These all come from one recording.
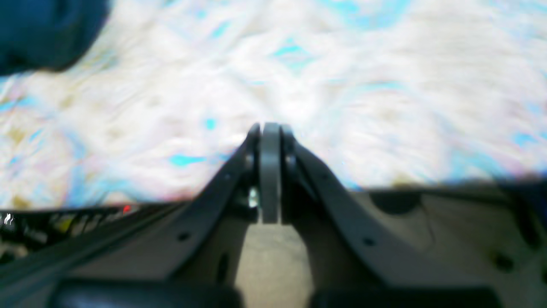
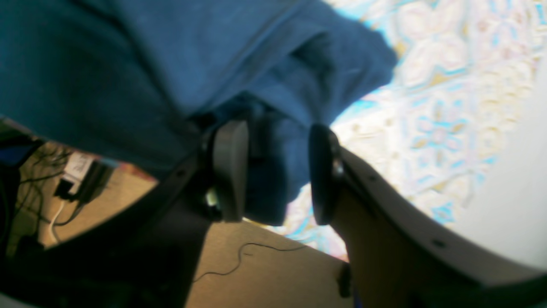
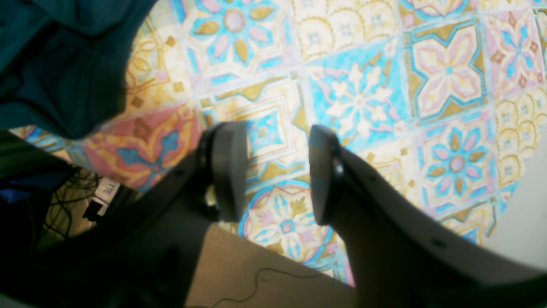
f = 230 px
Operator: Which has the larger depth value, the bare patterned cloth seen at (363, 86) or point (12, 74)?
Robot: Farther: the bare patterned cloth seen at (363, 86)
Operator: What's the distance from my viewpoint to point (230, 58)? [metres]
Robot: 0.186 meters from the camera.
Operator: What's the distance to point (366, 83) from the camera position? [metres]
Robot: Maybe 0.206 meters.
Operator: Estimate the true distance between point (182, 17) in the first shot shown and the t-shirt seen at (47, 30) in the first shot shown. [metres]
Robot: Somewhere around 0.082 meters.
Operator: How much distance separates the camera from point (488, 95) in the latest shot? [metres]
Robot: Close to 0.228 meters.
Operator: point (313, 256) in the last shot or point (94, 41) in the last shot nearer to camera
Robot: Point (94, 41) in the last shot, by the look of it.
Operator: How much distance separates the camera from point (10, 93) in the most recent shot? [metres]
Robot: Somewhere near 0.147 meters.
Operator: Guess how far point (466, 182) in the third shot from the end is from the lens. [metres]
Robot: Its depth is about 0.166 meters.
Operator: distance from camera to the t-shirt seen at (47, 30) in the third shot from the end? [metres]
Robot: It's roughly 0.142 meters from the lens.
